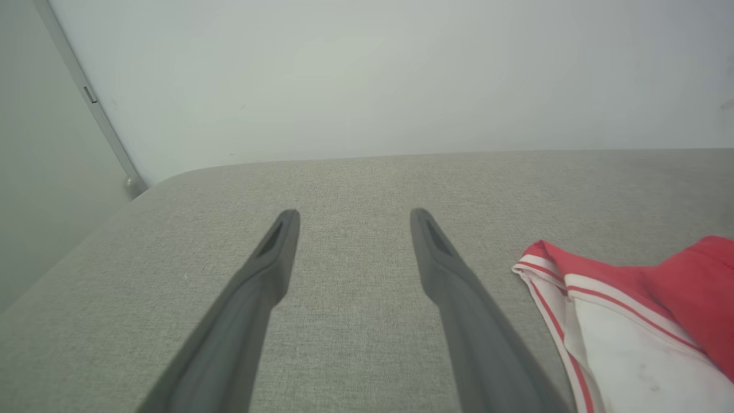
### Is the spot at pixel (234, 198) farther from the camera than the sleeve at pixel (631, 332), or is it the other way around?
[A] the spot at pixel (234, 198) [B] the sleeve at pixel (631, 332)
[A] the spot at pixel (234, 198)

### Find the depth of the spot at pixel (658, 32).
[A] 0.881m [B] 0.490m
[B] 0.490m

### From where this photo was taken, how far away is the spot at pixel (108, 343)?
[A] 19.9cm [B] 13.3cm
[A] 19.9cm

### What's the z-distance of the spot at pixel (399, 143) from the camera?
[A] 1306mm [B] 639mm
[B] 639mm

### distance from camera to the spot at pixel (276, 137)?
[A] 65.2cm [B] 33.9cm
[A] 65.2cm

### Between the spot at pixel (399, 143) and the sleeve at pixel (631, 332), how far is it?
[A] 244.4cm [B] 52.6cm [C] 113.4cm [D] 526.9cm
[B] 52.6cm

